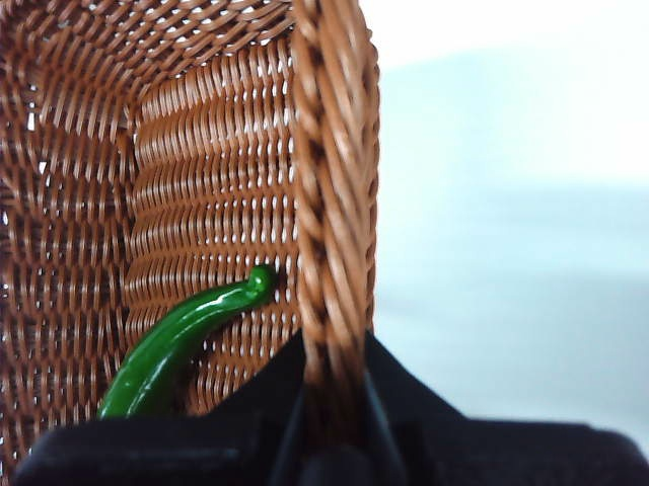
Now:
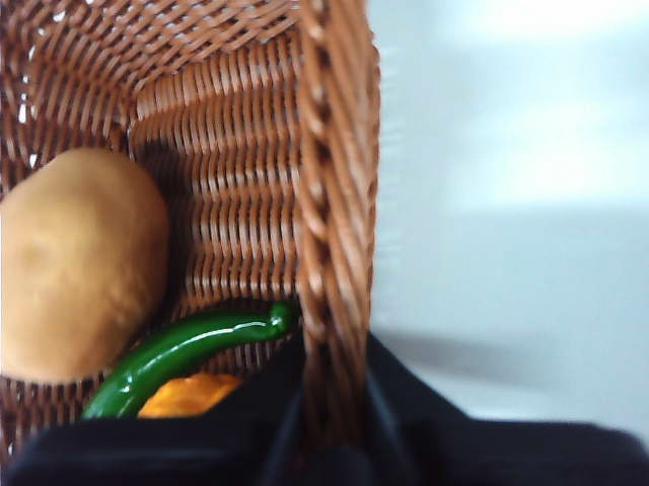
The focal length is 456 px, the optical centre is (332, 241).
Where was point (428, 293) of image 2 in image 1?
[470, 289]
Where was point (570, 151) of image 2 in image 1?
[576, 216]
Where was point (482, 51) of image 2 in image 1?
[531, 147]
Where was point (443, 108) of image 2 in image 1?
[500, 177]
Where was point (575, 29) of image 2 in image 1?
[590, 145]
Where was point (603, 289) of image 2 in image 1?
[584, 301]
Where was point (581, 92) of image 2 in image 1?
[588, 182]
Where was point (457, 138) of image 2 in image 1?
[506, 196]
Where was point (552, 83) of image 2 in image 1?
[571, 174]
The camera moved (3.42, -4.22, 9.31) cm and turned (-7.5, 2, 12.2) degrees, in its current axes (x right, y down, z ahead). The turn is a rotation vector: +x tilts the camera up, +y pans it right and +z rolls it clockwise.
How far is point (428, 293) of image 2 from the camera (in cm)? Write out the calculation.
Match in image 1: (470, 289)
Lens distortion: small
Without the rotation = (470, 289) rotated by (7.5, -2, -12.2) degrees = (453, 201)
Parallax in y = 201 − 293 = -92 px
Pixels from centre = 201 − 241 = -40 px
Depth = (focal length × move down − pixels from centre × move ahead) / parallax = (456 × (-4.22) − (-40) × 9.31) / (-92) = (-1924.32 − (-372.4)) / (-92) = -1551.92 / (-92) = 16.9 cm
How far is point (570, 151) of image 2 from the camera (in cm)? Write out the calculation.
Match in image 1: (576, 216)
Lens distortion: small
Without the rotation = (576, 216) rotated by (7.5, -2, -12.2) degrees = (544, 107)
Parallax in y = 107 − 151 = -44 px
Pixels from centre = 107 − 241 = -134 px
Depth = (focal length × move down − pixels from centre × move ahead) / parallax = (456 × (-4.22) − (-134) × 9.31) / (-44) = (-1924.32 − (-1247.54)) / (-44) = -676.78 / (-44) = 15.4 cm
